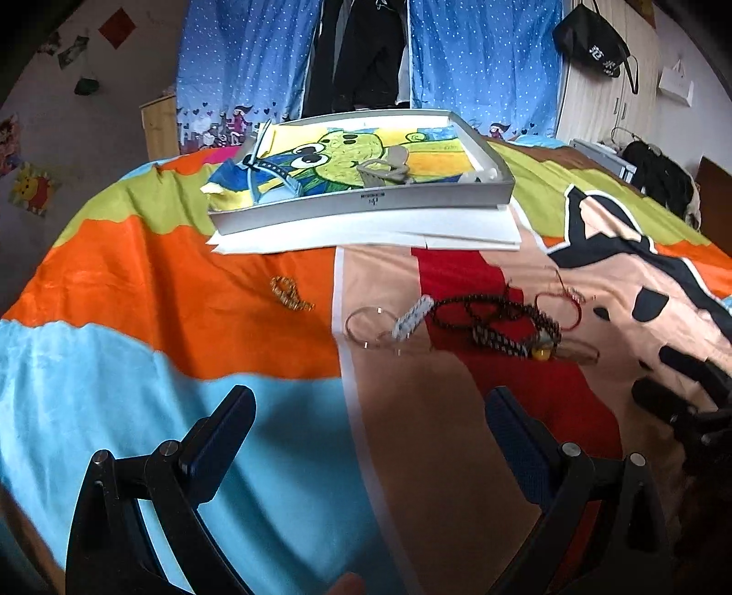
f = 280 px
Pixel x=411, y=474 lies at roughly 13 cm from the camera.
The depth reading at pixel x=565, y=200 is 33 cm.
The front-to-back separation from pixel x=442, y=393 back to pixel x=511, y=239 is 13 cm.
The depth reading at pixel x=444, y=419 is 15 cm.
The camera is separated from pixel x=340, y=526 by 11 cm.
